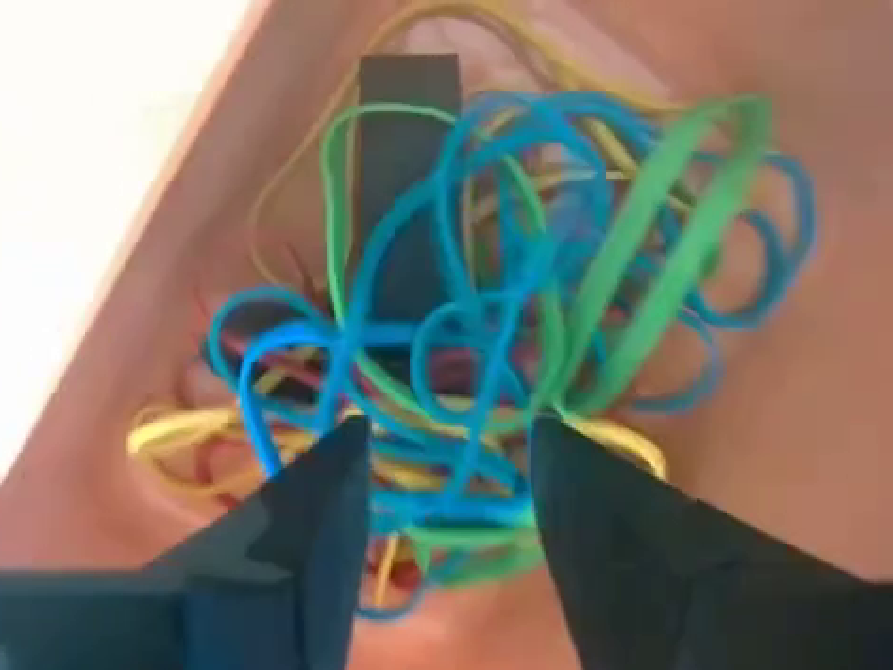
For alignment with the shallow rectangular orange bin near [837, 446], the direction of travel is right.
Measured along the approach axis, the fingertips are short of the shallow rectangular orange bin by one centimetre.
